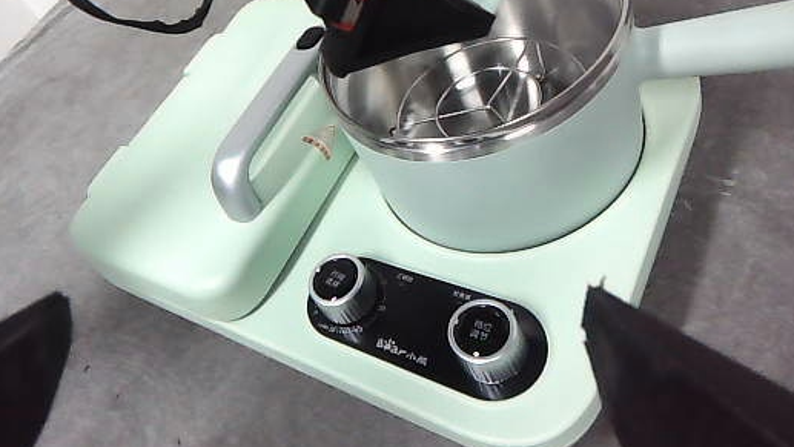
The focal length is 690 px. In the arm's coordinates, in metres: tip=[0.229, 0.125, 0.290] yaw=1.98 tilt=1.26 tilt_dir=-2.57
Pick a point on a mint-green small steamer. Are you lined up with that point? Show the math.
Mint-green small steamer: at (513, 172)
Spot straight below the gripper: below the picture
Gap right in the picture ≈ 0.029 m
Gap up in the picture ≈ 0.160 m
Picture right, in the arm's axes = (cos(yaw), sin(yaw)) = (cos(1.98), sin(1.98)) = (-0.398, 0.917)
Picture up, in the arm's axes = (-sin(yaw), cos(yaw)) = (-0.917, -0.398)
Move = gap right × picture right + gap up × picture up = 0.029 × (-0.398, 0.917) + 0.160 × (-0.917, -0.398) = (-0.158, -0.037) m
Target = tip + move = (0.229, 0.125) + (-0.158, -0.037) = (0.071, 0.088) m
Length of the move = √((-0.158)² + (-0.037)²) = 0.162 m
Lined up (within 0.02 m)? 0.162 ≥ 0.02, so no
